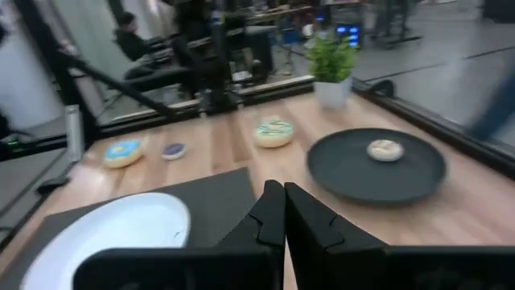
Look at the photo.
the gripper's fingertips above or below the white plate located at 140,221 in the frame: above
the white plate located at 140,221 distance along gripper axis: 227 millimetres
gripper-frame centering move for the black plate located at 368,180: 150 millimetres to the right and 126 millimetres down
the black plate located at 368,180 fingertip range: 315 millimetres
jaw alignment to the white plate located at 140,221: 186 millimetres to the left and 184 millimetres down
